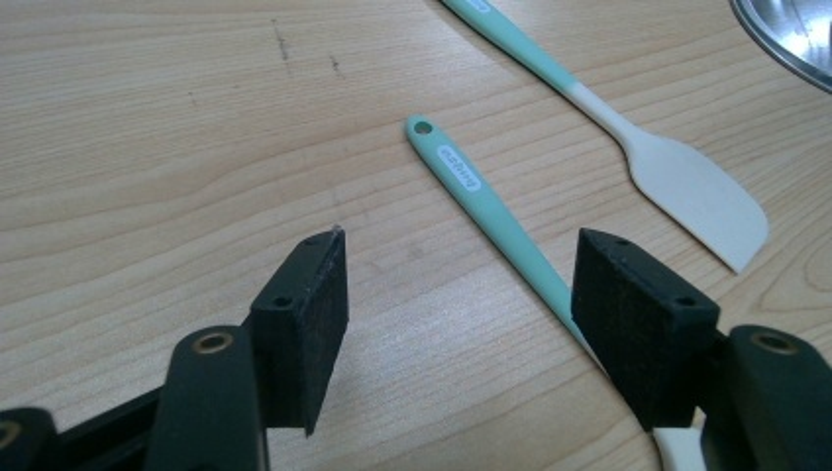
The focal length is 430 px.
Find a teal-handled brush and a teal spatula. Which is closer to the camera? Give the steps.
Teal-handled brush: pixel (491, 209), depth ≈ 16.3 cm
Teal spatula: pixel (630, 138), depth ≈ 19.1 cm
Compare the depths: 16.3 < 19.1
Closer: teal-handled brush
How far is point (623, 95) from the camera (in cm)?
20.9
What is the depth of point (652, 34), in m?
0.23
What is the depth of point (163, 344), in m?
0.14
